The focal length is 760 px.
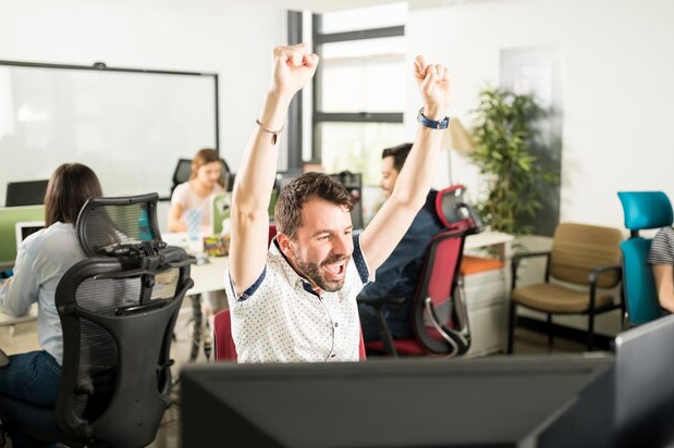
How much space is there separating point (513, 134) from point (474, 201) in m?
0.68

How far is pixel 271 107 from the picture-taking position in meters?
1.38

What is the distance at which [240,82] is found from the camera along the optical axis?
7567 mm

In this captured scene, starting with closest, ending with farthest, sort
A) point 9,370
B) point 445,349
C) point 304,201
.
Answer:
point 304,201 → point 9,370 → point 445,349

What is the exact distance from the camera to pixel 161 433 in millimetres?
3790

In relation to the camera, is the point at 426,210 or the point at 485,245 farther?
the point at 485,245

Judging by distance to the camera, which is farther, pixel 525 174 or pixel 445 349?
pixel 525 174

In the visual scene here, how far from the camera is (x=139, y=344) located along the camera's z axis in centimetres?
271

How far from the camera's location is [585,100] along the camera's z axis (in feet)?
17.6

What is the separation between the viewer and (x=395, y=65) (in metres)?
7.18

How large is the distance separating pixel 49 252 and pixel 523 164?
3.52 meters

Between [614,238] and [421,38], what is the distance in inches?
97.9

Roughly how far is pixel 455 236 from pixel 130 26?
4.31 m

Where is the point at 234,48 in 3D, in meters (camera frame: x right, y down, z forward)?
(-1.00, -1.72, 7.49)

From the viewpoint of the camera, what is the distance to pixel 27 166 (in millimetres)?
6182

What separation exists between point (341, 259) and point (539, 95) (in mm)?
4410

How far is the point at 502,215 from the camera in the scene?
5.63 m

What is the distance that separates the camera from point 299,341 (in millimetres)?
1674

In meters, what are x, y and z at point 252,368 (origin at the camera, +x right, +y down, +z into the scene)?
(-0.09, 0.16, 0.85)

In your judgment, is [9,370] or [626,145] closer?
[9,370]

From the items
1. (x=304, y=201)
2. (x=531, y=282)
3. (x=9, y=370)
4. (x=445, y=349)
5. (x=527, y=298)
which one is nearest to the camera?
(x=304, y=201)

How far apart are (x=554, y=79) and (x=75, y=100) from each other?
12.6ft

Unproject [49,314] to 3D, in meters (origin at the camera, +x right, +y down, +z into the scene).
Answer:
(-1.09, 0.34, 2.89)
